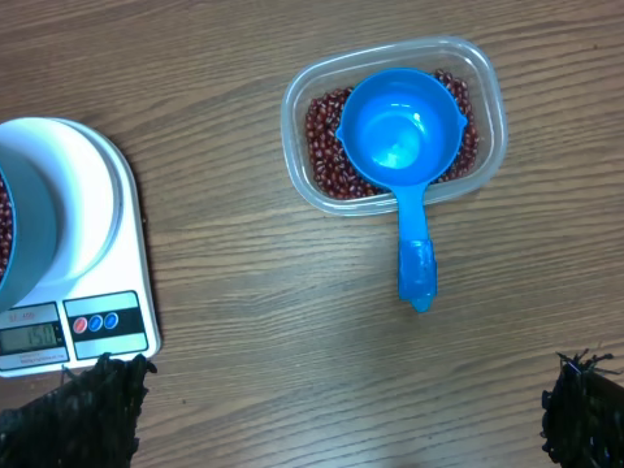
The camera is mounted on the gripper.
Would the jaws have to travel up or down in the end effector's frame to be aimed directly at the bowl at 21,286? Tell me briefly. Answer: Go down.
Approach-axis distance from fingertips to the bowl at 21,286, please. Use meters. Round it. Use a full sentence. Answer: The bowl at 21,286 lies ahead of the gripper tips, along the gripper axis, by 0.19 m.
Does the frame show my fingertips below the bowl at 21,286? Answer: Yes.
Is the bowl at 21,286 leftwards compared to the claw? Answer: yes
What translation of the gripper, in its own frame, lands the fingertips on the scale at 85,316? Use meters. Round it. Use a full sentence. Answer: The gripper should go 0.23 m left, 0.15 m down and 0.23 m forward.
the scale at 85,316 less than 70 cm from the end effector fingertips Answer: yes
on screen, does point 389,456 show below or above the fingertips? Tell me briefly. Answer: In the picture, point 389,456 is below the fingertips.
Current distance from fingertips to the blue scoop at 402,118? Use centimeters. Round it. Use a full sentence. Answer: From the end effector fingertips to the blue scoop at 402,118 it is 28 cm.
